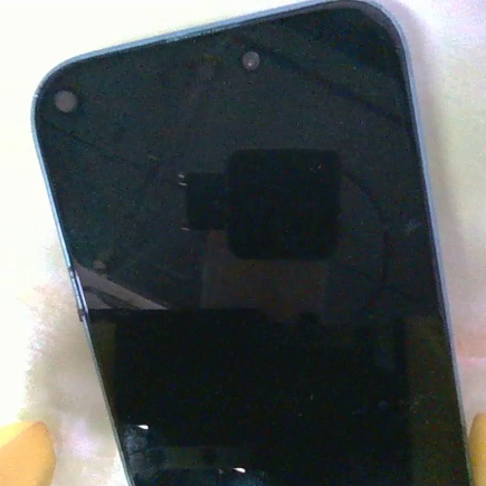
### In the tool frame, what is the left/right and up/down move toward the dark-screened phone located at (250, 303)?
Left by 0.2 cm, then up by 2.8 cm

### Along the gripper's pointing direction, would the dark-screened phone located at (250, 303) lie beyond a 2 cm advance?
No

